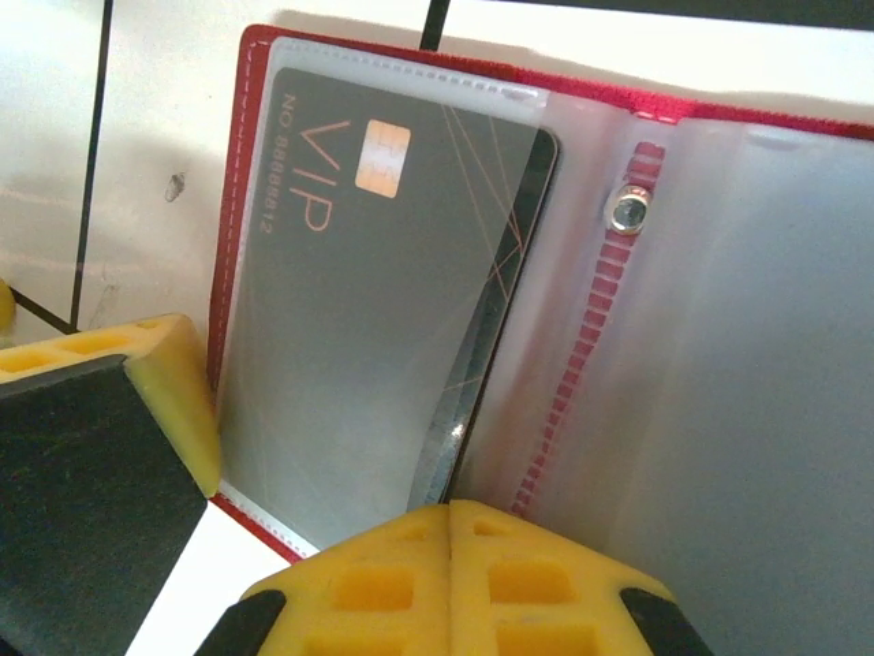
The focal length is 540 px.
Prompt: Compute the real length of the thin credit card at pixel (396, 201). Report lengths in inches. Number only.
Response: 3.3

